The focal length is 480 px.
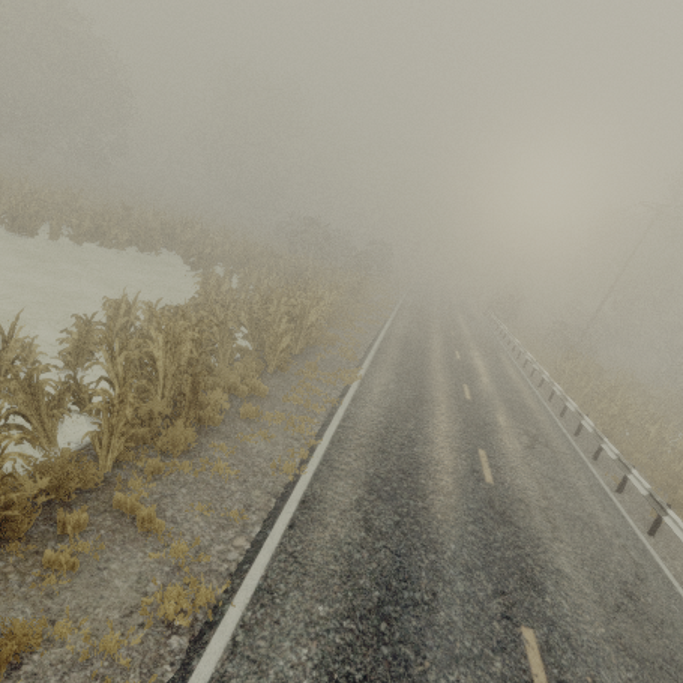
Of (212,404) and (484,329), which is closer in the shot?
(212,404)

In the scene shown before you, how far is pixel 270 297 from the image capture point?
1554 centimetres

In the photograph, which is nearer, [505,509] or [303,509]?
[303,509]

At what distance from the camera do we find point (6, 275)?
1646 cm

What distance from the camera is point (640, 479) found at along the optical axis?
11.6m

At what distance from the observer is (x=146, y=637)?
16.2 ft

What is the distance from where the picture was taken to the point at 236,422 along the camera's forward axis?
994 cm

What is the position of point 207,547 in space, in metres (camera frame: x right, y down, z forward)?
(-1.77, 2.74, 6.38)

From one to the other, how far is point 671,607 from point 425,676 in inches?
223

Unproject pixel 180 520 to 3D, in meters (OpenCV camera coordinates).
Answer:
(-2.24, 2.50, 6.72)

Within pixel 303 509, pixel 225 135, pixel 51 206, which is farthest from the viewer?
pixel 225 135

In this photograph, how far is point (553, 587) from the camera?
24.3ft

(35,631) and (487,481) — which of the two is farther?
(487,481)

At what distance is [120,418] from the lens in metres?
6.98

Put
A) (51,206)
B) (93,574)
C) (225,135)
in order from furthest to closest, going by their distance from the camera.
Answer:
(225,135) → (51,206) → (93,574)

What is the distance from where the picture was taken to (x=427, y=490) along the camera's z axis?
9148mm

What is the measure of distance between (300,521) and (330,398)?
5.71 meters

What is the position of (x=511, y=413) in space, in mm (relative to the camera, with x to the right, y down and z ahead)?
(5712, 2430, 15977)

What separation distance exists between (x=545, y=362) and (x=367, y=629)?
88.1 ft
